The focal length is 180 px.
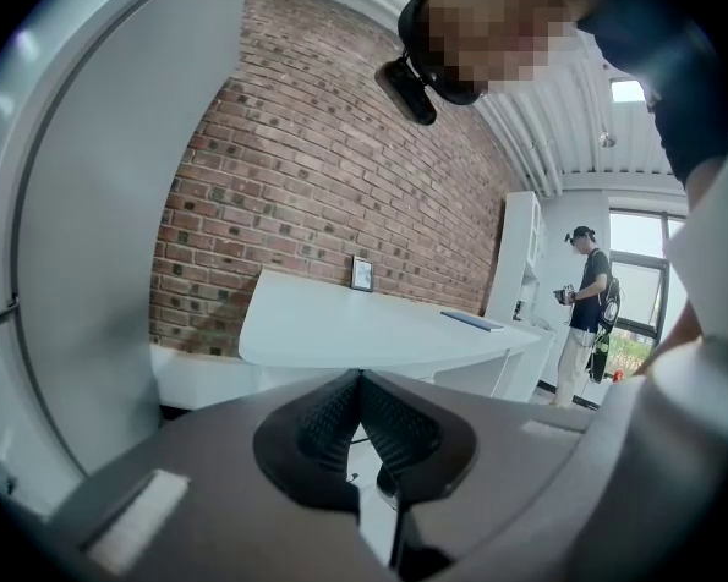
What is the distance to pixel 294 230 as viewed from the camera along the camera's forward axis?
63.8 cm

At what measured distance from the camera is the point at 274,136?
508 millimetres

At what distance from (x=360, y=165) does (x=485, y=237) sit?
3.889 feet

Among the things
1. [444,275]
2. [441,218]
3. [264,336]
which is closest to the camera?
[264,336]

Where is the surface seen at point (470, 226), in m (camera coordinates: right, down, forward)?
(0.767, -0.453, 1.184)

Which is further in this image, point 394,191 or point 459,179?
point 459,179

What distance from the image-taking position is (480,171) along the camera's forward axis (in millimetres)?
1149

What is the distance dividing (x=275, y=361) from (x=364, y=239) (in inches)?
28.15

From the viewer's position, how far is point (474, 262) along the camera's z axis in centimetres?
129.3

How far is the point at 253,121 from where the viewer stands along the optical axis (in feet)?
1.485

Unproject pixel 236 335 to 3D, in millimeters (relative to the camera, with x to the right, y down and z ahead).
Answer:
(-484, 176, 614)

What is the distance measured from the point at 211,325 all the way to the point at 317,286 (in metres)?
0.435

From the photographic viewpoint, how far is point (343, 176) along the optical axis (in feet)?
2.222

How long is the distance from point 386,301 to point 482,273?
118.5cm

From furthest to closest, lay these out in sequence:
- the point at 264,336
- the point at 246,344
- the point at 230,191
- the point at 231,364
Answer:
the point at 231,364
the point at 230,191
the point at 264,336
the point at 246,344

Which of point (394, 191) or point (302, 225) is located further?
point (394, 191)

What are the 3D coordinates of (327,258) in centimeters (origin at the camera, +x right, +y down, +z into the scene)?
(-14.8, -13.1, 72.8)

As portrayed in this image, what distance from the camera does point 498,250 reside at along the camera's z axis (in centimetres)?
150.2

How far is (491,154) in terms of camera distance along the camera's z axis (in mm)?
1207

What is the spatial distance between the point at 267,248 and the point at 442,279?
99.8 cm

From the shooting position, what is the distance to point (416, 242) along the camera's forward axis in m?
0.951

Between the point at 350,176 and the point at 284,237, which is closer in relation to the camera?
the point at 284,237

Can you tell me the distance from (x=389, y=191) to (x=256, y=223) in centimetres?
60.1
